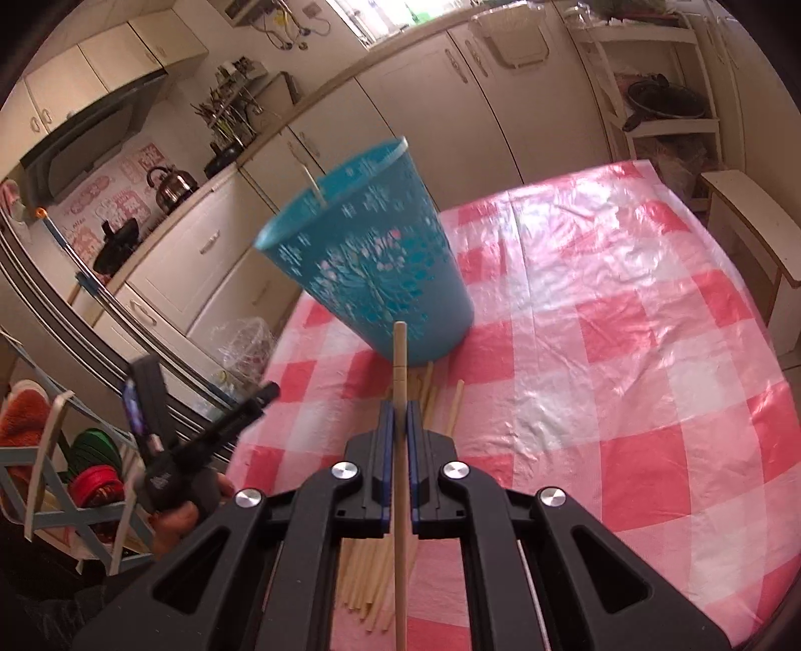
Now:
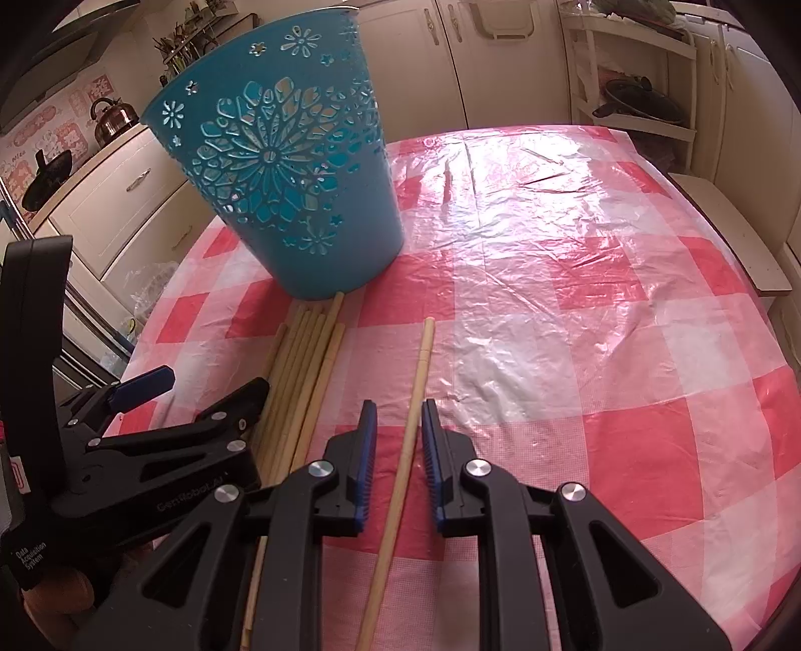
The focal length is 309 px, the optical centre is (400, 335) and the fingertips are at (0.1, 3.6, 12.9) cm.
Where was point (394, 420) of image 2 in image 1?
[475, 452]
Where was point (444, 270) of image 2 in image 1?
[505, 339]
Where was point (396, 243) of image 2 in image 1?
[468, 319]
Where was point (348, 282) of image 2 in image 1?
[435, 352]
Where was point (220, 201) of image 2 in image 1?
[337, 310]
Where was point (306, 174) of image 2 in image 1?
[399, 289]
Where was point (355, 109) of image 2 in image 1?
[425, 235]
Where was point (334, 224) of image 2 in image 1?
[422, 319]
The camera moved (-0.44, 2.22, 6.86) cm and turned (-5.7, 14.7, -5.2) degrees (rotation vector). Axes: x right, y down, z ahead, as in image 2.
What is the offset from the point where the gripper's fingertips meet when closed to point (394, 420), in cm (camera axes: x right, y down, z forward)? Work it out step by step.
In image 1: (475, 452)
Lens distortion: too large to triangulate
Estimated depth ~ 13.3 cm
Right of the camera = (x - centre x) * depth / focal length = (394 - 400) * 13.3 / 309 = -0.3 cm
Down from the camera = (y - centre y) * depth / focal length = (420 - 335) * 13.3 / 309 = 3.7 cm
Offset = (right, down, depth) - fingertips = (-0.3, 3.7, 13.3) - (0.1, 3.6, 12.9) = (-0.4, 0.1, 0.4) cm
Between the fingers? yes
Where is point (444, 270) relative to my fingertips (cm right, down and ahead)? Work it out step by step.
In image 1: (505, 339)
Lens distortion: small
Corrected for the turn = (505, 339) rotated by (5.7, -14.7, 5.2) degrees = (423, 314)
Shift in y = 314 - 270 = 44 px
Pixels from centre = 314 - 335 = -21 px
Depth = (focal length * move down - pixels from centre * move ahead) / shift = (309 * 2.22 - (-21) * 6.86) / 44 = (685.98 - (-144.06)) / 44 = 830.04 / 44 = 18.9 cm
Right of the camera = (x - centre x) * depth / focal length = (444 - 400) * 18.9 / 309 = 2.7 cm
Down from the camera = (y - centre y) * depth / focal length = (270 - 335) * 18.9 / 309 = -4.0 cm
Offset = (right, down, depth) - fingertips = (2.7, -4.0, 18.9) - (0.1, 3.6, 12.9) = (2.6, -7.6, 6.0) cm
Between the fingers? no
